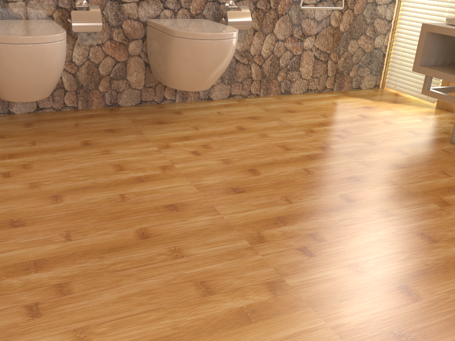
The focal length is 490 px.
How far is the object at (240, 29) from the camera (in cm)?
285.8
